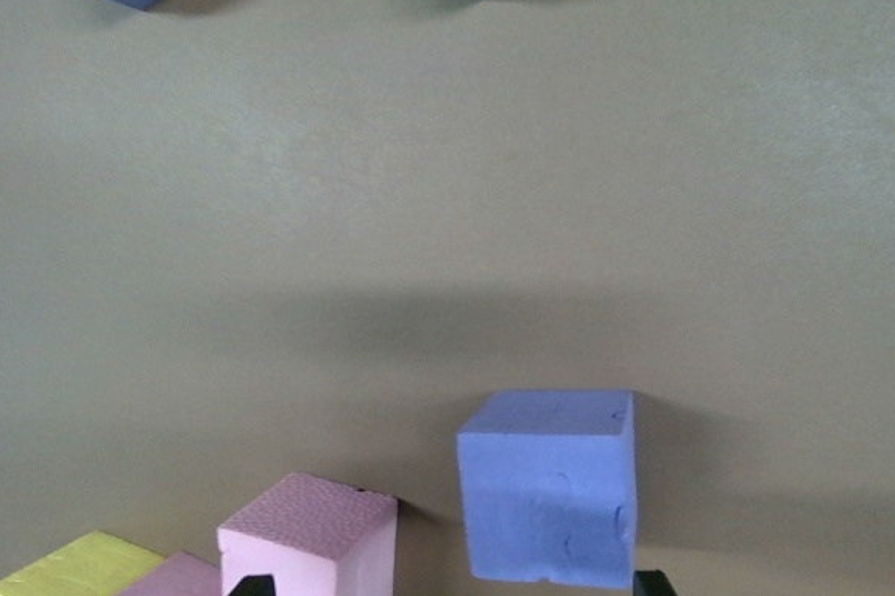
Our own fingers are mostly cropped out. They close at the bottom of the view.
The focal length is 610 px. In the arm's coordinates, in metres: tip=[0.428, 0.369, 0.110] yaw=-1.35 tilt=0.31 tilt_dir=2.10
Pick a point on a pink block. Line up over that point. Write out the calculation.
Pink block: pixel (314, 532)
Where the gripper would land: (510, 494)
Offset right in the picture ~ -0.092 m
Offset up in the picture ~ -0.034 m
Picture right, in the arm's axes = (cos(yaw), sin(yaw)) = (cos(-1.35), sin(-1.35)) = (0.219, -0.976)
Picture up, in the arm's axes = (-sin(yaw), cos(yaw)) = (0.976, 0.219)
Move = offset right * picture right + offset up * picture up = -0.092 * (0.219, -0.976) + (-0.034) * (0.976, 0.219) = (-0.053, 0.082) m
New position = tip + move = (0.428, 0.369) + (-0.053, 0.082) = (0.375, 0.451) m
Distance to move = sqrt((-0.053)**2 + 0.082**2) = 0.098 m
Lined up before moving (within 0.02 m)? 0.098 >= 0.02, so no
